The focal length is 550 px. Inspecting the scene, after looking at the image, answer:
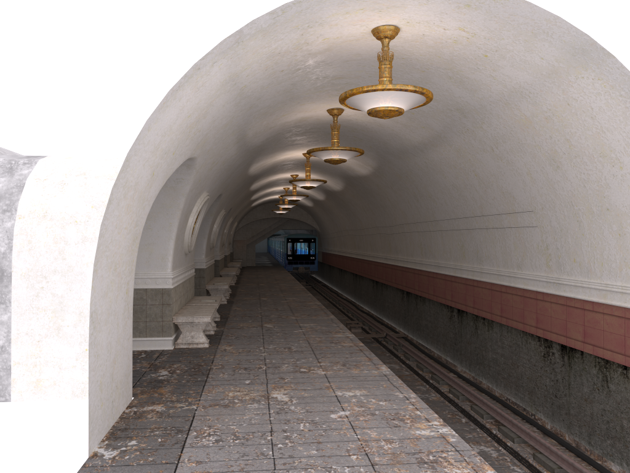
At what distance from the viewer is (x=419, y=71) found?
7095mm

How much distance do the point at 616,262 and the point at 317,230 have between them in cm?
2787

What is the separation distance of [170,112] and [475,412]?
21.9 feet

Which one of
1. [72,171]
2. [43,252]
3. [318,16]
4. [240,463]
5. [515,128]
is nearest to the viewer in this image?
[240,463]

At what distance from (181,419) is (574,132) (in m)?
5.29

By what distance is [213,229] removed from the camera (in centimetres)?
1575

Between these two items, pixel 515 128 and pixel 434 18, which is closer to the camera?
pixel 434 18

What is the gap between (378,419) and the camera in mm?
5332

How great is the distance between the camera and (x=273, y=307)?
1401 cm

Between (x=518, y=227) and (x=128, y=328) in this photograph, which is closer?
(x=128, y=328)

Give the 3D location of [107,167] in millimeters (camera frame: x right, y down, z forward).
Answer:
(-2513, -840, 6623)

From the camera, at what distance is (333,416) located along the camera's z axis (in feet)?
17.8

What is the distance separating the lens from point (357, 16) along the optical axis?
5444 millimetres

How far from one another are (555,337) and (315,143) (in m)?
7.09

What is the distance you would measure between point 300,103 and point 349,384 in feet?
14.6

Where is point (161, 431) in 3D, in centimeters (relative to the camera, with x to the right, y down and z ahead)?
(-140, 178, 499)

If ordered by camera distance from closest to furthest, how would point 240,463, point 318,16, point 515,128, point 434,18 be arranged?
point 240,463, point 318,16, point 434,18, point 515,128

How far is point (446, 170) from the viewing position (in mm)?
10229

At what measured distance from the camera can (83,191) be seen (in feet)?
20.5

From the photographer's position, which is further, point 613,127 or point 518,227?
point 518,227

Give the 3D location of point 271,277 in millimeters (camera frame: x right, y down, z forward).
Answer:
(-1991, 1878, 25039)

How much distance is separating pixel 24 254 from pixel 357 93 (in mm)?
3963

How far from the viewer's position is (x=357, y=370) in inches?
288
